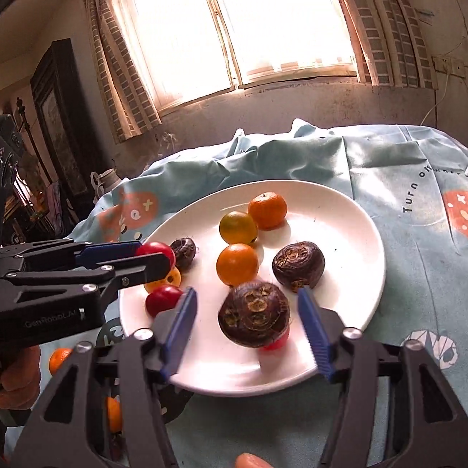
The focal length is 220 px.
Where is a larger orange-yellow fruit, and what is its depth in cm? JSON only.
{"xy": [237, 264], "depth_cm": 18.6}
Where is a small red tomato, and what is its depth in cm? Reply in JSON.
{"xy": [165, 298], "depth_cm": 16.6}
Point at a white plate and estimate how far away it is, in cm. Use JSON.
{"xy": [215, 366], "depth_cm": 14.3}
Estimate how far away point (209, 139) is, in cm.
107.7
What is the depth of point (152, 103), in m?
0.923
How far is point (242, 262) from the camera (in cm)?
18.6
